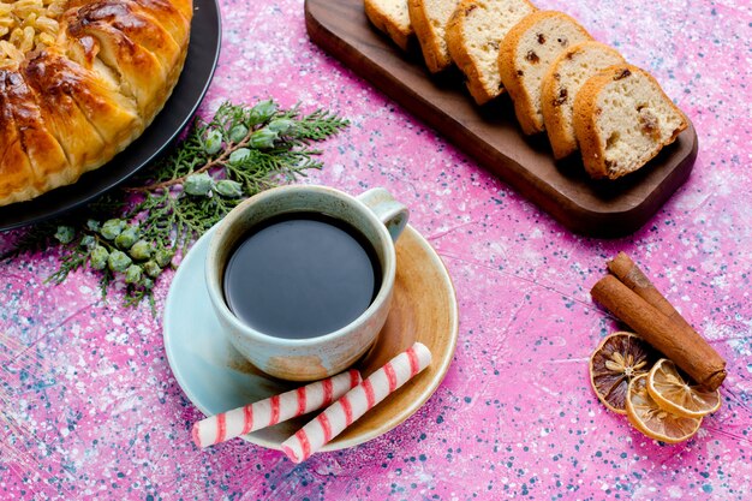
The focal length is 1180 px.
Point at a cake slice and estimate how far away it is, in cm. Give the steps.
Location: (535, 60)
Opposite edges: (523, 131), (551, 11)
Size in the image = sqrt((551 - 523)^2 + (131 - 11)^2) = 123 px
Actual size: about 7.0 cm
Depth = focal length * actual size / size in the image = 1180 * 7.0 / 123 = 67.2 cm
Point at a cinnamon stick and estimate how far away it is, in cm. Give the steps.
Location: (662, 332)
Opposite edges: (596, 282), (722, 379)
Size in the image = sqrt((722 - 596)^2 + (379 - 282)^2) = 159 px
Actual size: about 8.3 cm
Depth = focal length * actual size / size in the image = 1180 * 8.3 / 159 = 61.6 cm
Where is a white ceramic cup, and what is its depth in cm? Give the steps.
Location: (323, 346)
Opposite edges: (266, 370), (347, 195)
Size in the image = sqrt((347 - 266)^2 + (370 - 195)^2) = 193 px
Actual size: about 8.8 cm
Depth = focal length * actual size / size in the image = 1180 * 8.8 / 193 = 53.8 cm
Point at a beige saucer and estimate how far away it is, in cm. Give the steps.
Location: (250, 385)
Opposite edges: (171, 361), (457, 332)
Size in the image = sqrt((457 - 171)^2 + (361 - 332)^2) = 287 px
Actual size: about 14.0 cm
Depth = focal length * actual size / size in the image = 1180 * 14.0 / 287 = 57.6 cm
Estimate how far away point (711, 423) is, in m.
0.612
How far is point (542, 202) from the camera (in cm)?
67.1
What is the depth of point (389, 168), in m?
0.692
